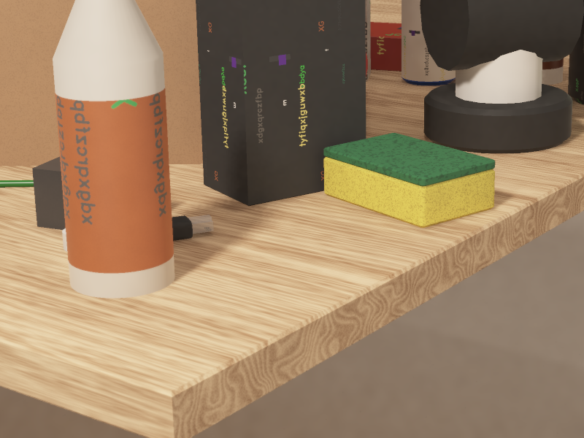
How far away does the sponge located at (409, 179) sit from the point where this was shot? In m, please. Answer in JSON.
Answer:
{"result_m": 0.864}
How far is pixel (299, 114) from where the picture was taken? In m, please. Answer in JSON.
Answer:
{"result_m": 0.924}
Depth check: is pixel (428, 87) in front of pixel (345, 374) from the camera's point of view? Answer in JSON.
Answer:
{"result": true}
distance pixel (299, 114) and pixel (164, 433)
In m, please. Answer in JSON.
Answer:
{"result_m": 0.335}
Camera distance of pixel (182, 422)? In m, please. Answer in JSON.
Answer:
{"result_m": 0.646}
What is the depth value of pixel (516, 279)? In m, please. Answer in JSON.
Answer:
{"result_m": 2.811}
